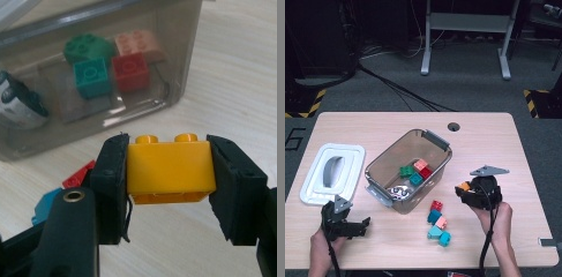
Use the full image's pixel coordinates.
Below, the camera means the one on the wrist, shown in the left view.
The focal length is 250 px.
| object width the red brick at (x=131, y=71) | 2.5 centimetres |
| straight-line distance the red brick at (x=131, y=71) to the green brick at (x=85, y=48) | 4.0 centimetres |
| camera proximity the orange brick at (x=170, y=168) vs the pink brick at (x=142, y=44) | The orange brick |
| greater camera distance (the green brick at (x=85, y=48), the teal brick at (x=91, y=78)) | The teal brick |
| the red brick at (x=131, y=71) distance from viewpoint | 17.8 centimetres |
